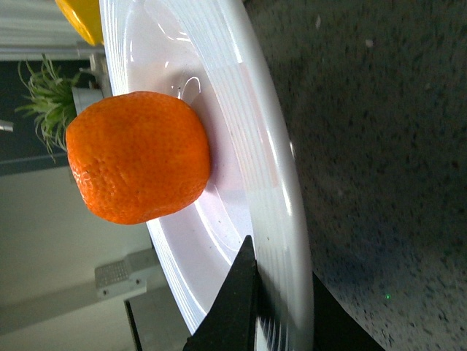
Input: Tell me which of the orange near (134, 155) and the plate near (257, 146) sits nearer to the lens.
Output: The plate is closer.
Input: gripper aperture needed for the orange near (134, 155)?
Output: 65 millimetres, roughly.
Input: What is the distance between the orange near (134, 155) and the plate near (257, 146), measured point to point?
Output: 78 millimetres
